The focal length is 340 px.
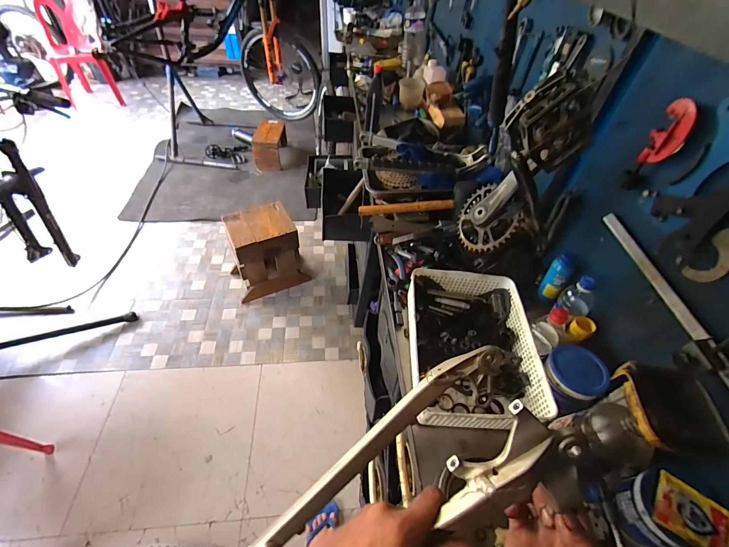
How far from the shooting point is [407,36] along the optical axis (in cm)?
177.5

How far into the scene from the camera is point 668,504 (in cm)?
49.2

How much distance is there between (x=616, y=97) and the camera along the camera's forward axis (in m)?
0.671

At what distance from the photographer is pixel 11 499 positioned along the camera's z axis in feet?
4.021

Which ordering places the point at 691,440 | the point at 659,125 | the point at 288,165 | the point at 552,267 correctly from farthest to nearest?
the point at 288,165 > the point at 552,267 > the point at 659,125 > the point at 691,440

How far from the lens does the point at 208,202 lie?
2347 mm

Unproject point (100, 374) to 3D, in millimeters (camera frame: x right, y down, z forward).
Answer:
(-1179, 451, 1519)

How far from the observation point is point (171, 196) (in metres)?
2.331

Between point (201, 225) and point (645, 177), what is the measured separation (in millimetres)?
2242

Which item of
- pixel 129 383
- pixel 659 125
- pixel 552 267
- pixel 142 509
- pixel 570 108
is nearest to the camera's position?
pixel 570 108

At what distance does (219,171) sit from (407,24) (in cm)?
162.6

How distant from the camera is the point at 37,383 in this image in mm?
1472

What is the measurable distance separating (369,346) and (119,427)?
114.1 centimetres

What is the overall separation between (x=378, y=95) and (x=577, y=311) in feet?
3.057

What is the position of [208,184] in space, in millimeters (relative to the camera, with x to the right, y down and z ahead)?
(-1143, -656, 2496)

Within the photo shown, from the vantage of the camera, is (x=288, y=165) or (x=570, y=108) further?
(x=288, y=165)

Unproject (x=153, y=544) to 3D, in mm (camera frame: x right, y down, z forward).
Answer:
(-693, 893, 1120)

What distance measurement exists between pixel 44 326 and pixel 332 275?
1442 mm

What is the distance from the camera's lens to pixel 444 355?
734 millimetres

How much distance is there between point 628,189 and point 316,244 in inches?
67.18

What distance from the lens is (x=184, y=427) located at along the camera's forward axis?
1.395 metres

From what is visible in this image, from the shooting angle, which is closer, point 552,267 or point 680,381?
point 680,381

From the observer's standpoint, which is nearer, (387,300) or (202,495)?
(387,300)
